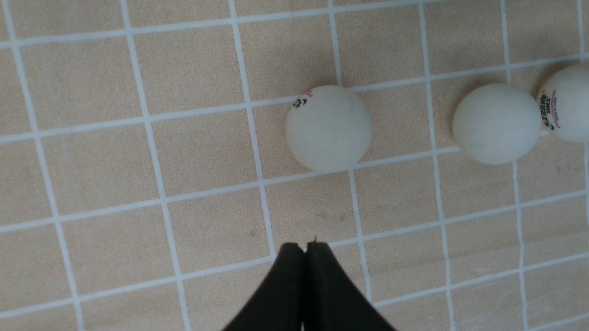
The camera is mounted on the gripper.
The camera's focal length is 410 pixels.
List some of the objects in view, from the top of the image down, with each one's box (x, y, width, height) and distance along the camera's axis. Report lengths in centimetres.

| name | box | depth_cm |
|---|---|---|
| white ping pong ball | [537, 64, 52, 79] | 20.5 |
| white ping pong ball | [452, 84, 90, 81] | 19.1 |
| white ping pong ball | [286, 86, 87, 87] | 17.2 |

